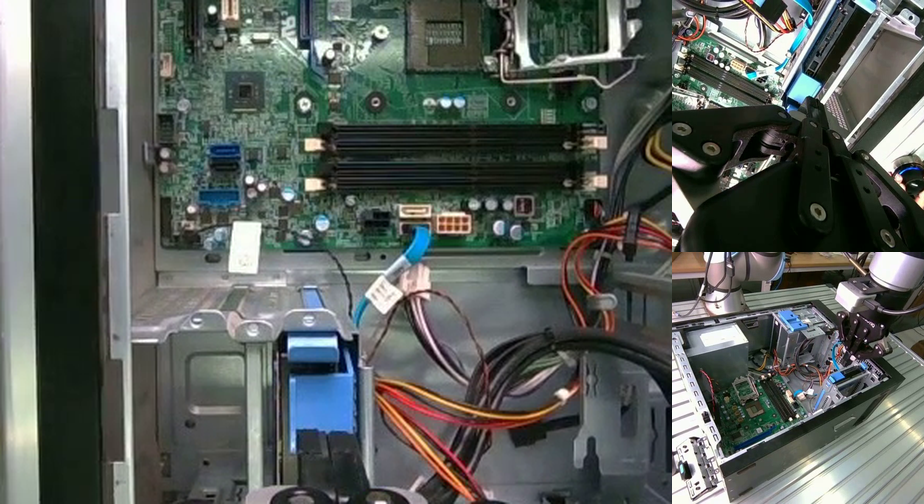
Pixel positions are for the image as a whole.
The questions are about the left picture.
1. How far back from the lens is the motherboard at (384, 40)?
The motherboard at (384, 40) sits about 13.1 inches away.
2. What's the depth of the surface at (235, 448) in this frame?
The surface at (235, 448) sits about 14.0 inches away.
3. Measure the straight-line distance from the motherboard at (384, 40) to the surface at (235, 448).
9.6 inches or so.
